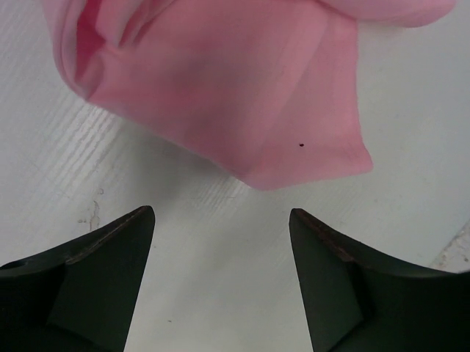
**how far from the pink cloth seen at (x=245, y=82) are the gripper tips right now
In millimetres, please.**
It measures 88 millimetres.

